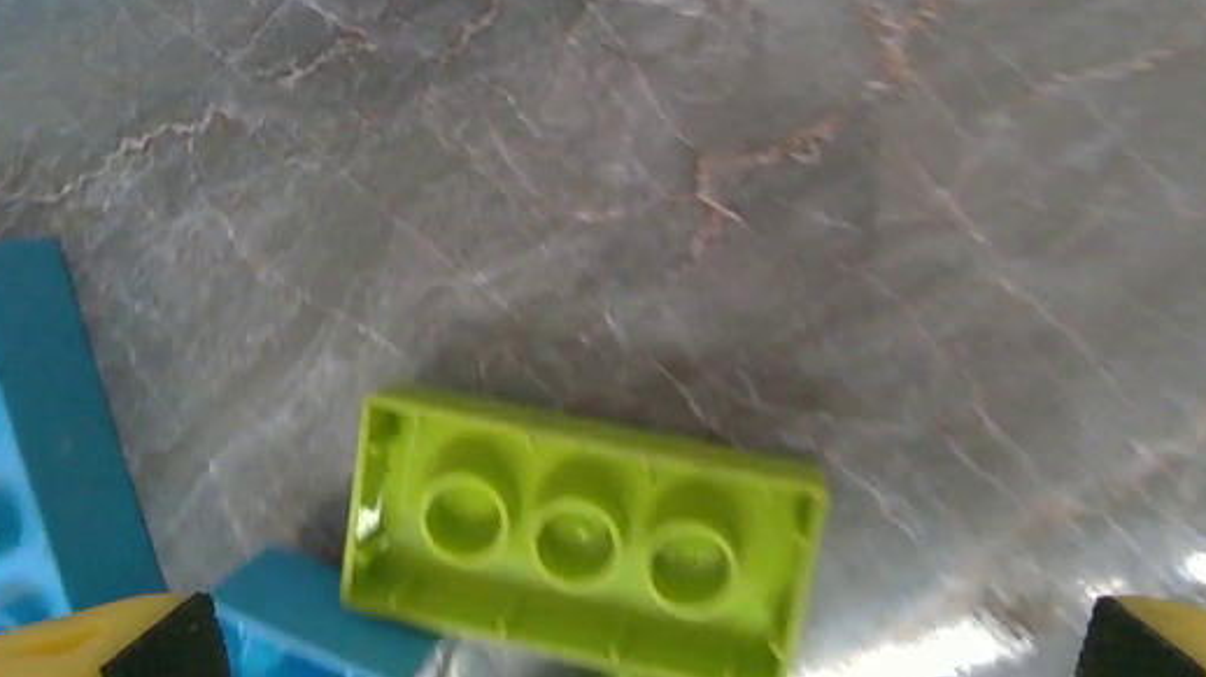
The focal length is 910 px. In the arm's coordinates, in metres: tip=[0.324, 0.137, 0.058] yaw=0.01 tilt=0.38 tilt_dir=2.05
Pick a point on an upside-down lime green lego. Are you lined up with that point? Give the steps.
Upside-down lime green lego: pixel (585, 545)
Spot straight below the gripper: (690, 530)
Offset right in the image: about -0.016 m
Offset up in the image: about -0.004 m
Image right, in the arm's axes = (cos(yaw), sin(yaw)) = (cos(0.01), sin(0.01)) = (1.000, 0.010)
Image up, in the arm's axes = (-sin(yaw), cos(yaw)) = (-0.010, 1.000)
Move = offset right * image right + offset up * image up = -0.016 * (1.000, 0.010) + (-0.004) * (-0.010, 1.000) = (-0.016, -0.004) m
New position = tip + move = (0.324, 0.137) + (-0.016, -0.004) = (0.308, 0.133) m
Distance to move = sqrt((-0.016)^2 + (-0.004)^2) = 0.016 m
Lined up (within 0.02 m)? 0.016 < 0.02, so yes
